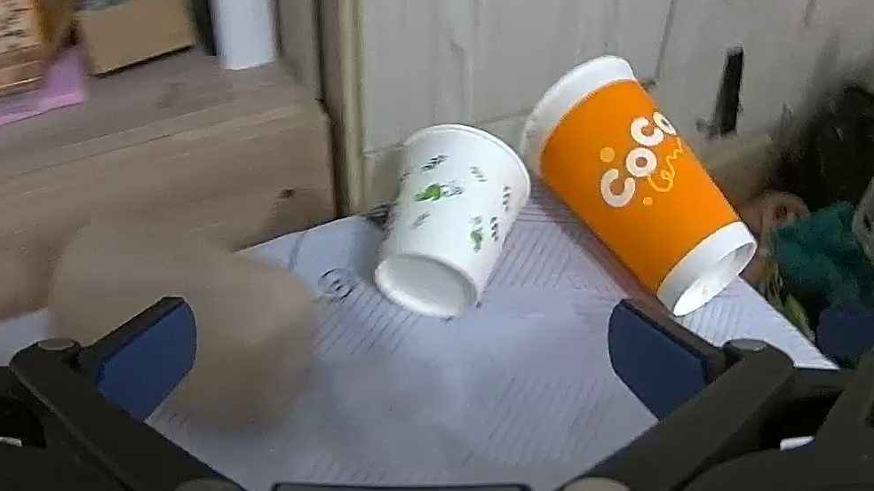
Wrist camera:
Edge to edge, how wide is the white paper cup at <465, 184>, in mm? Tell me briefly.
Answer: 58 mm or so.
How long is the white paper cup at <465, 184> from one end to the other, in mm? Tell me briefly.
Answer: 99 mm end to end.
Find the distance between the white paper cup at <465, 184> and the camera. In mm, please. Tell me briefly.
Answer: It's about 325 mm away.
